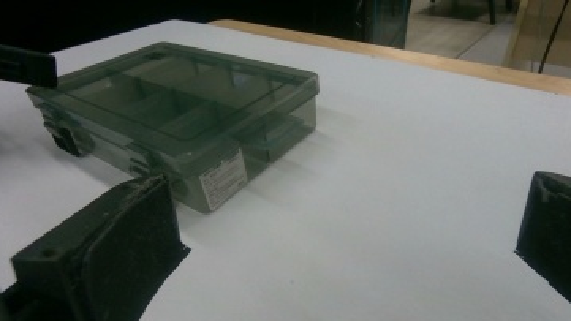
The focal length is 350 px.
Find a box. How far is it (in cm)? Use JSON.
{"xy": [192, 114], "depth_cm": 23.4}
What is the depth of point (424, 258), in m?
0.186
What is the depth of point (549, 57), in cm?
130.7
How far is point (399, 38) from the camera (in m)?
2.058
